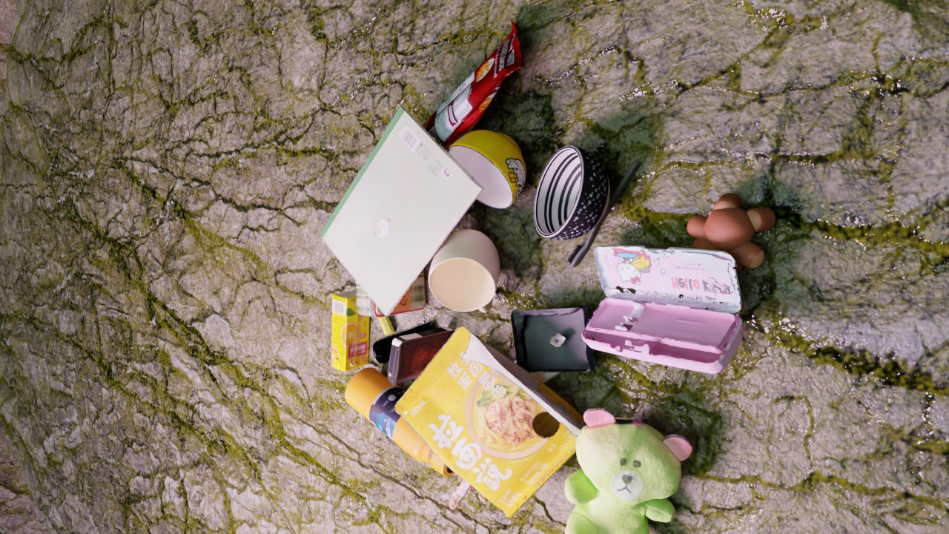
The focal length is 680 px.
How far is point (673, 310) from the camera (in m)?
0.774
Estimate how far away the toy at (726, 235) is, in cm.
78.4
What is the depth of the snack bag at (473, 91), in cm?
95.8
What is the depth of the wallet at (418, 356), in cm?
105.1
